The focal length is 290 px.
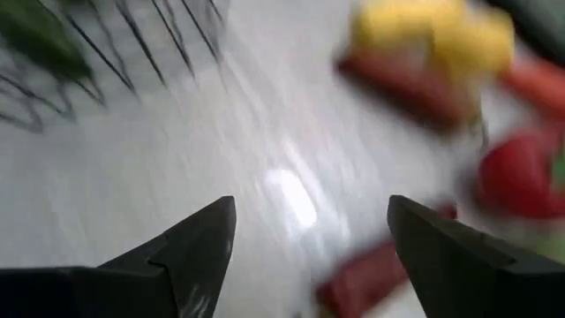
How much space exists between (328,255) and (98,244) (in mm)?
168

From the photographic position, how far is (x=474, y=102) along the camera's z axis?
0.826 ft

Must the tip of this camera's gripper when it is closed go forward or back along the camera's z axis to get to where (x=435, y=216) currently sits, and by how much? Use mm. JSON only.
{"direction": "back", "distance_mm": 24}

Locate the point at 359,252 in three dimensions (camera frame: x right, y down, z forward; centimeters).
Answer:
(5.7, 6.8, 21.5)

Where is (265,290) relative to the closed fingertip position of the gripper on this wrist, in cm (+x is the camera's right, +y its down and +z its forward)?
(-2.4, 7.3, 9.5)

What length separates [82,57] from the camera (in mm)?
255

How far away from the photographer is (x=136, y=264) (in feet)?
0.197

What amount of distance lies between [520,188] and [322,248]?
0.469ft

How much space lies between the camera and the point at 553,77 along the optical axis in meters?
0.255

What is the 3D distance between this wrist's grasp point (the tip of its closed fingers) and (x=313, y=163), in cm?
13.0

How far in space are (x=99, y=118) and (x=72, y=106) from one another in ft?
0.086

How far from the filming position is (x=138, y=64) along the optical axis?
0.848 ft

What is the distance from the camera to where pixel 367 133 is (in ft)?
0.820

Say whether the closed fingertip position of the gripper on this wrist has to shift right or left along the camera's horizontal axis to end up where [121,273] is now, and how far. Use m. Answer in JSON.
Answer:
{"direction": "left", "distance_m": 0.037}

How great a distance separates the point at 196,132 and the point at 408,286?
0.202 meters

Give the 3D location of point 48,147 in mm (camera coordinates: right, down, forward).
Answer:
(-189, -11, 228)

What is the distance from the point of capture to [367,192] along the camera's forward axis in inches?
9.11

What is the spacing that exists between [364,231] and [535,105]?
208mm

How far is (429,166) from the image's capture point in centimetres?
24.2

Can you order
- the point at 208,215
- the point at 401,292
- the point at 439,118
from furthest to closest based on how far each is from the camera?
the point at 439,118 > the point at 401,292 > the point at 208,215

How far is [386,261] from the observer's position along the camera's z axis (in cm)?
20.5

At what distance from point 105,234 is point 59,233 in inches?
1.28

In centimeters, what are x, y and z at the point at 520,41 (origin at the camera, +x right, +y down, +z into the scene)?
(24.4, -12.3, 29.4)

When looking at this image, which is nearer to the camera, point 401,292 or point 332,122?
point 401,292

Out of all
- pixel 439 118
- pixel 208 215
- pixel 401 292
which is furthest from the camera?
pixel 439 118

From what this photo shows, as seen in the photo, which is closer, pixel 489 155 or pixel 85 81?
pixel 489 155
